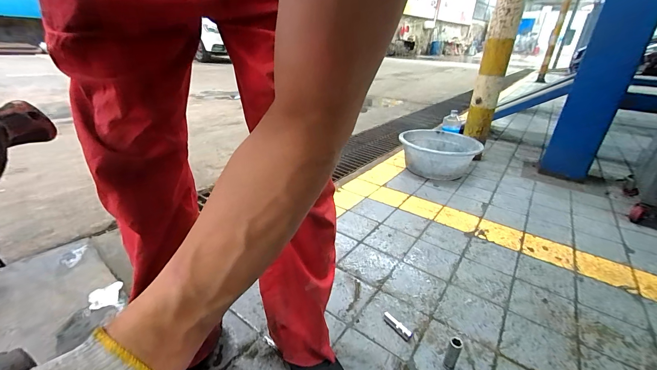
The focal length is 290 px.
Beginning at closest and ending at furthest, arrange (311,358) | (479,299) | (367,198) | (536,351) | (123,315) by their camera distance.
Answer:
(123,315) < (311,358) < (536,351) < (479,299) < (367,198)

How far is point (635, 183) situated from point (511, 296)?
138.6 cm

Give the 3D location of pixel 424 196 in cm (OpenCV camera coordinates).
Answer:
(46.2, 5.7, 137.7)

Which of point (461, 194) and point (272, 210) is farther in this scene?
point (461, 194)

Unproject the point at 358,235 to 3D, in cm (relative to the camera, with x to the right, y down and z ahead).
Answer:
(10.9, 18.6, 106.2)

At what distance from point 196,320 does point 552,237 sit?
1337mm

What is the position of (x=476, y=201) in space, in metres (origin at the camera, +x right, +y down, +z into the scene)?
(0.697, 0.079, 1.348)

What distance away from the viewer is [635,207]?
1173 millimetres

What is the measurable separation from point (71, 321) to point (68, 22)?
0.69 metres

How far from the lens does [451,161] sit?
146.9 centimetres

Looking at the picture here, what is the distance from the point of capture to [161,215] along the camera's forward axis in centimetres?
44.6

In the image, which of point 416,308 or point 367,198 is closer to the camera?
point 416,308

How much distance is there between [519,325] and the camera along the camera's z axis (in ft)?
2.41

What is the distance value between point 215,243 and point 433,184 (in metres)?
1.40

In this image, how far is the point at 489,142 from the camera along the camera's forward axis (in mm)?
2218

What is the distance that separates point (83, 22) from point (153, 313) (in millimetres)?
359

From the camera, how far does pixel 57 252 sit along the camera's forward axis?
3.001 feet

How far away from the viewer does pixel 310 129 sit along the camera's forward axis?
22.3 cm

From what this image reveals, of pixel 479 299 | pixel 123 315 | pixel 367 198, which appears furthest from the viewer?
pixel 367 198

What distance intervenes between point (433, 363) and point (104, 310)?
0.80m

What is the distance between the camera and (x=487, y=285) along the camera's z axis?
0.86 metres

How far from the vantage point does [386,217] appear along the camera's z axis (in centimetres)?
118.7
